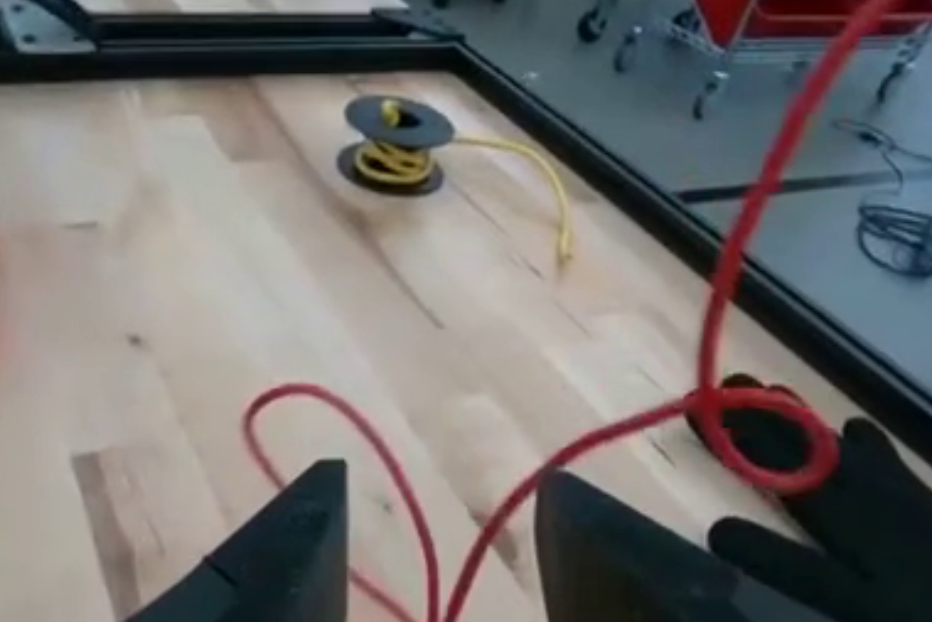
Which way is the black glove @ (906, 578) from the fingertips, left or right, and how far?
Right 184 millimeters
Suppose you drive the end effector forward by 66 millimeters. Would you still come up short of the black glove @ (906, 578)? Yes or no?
Yes
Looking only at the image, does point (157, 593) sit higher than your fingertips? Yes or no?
No
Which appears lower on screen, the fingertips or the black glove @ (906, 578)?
The black glove @ (906, 578)
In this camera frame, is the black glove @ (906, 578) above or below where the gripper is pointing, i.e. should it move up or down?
Down
